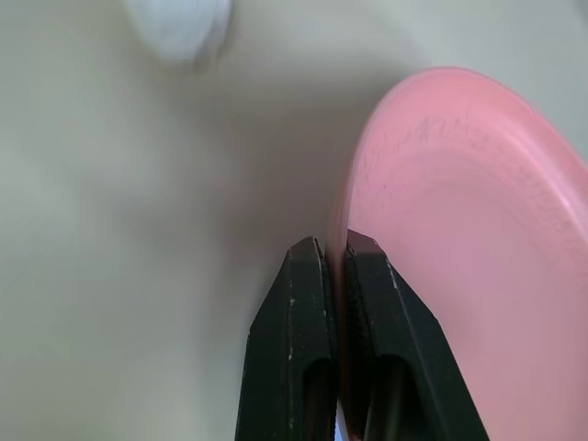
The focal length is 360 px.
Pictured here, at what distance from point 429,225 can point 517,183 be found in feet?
0.27

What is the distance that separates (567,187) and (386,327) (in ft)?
0.63

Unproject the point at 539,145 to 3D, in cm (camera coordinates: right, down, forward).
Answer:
(13.2, -4.0, 19.0)

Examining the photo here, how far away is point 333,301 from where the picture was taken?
0.08 meters

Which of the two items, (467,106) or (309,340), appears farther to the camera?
(467,106)

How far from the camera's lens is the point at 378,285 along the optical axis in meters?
0.07

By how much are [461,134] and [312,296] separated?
0.447ft

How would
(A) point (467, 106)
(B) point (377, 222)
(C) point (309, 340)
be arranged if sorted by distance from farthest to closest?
(A) point (467, 106), (B) point (377, 222), (C) point (309, 340)

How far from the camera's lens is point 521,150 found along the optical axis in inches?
7.44

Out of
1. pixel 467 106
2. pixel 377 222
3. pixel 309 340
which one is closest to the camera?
pixel 309 340

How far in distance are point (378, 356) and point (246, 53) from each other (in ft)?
0.49

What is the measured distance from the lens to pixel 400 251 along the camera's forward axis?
0.13 meters

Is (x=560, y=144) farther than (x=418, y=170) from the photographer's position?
Yes

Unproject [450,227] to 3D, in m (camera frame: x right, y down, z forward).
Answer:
(0.068, 0.003, 0.153)

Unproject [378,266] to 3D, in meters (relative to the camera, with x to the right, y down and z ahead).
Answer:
(0.018, 0.009, 0.073)

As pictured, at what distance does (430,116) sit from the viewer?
0.15 meters

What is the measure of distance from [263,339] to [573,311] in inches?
8.01

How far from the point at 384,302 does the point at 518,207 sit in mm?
160

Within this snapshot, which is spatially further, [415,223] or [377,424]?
[415,223]

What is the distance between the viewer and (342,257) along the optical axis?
79 millimetres

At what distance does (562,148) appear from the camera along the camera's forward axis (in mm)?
195

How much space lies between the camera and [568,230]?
0.20 m

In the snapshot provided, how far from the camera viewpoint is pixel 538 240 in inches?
7.50
